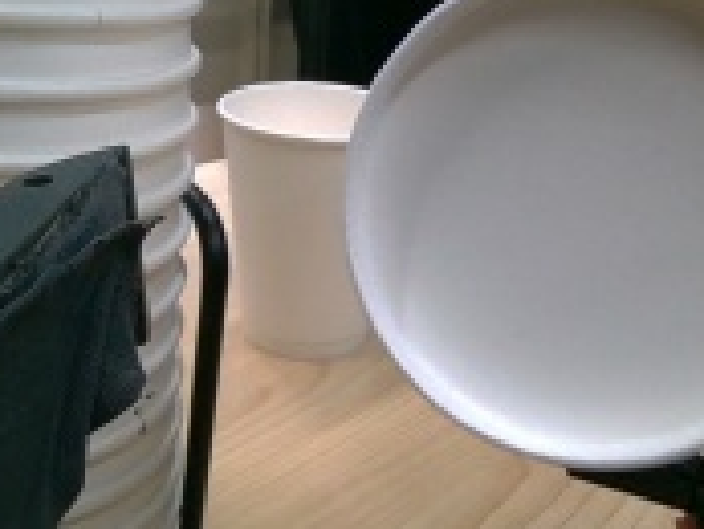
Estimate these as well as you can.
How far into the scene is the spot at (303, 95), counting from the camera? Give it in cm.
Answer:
42.2
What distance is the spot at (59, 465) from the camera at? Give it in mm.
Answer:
87
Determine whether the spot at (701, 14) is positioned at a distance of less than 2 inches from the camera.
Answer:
no
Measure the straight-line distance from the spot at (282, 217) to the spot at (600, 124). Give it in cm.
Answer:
27.7
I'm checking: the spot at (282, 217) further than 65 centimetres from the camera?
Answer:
no
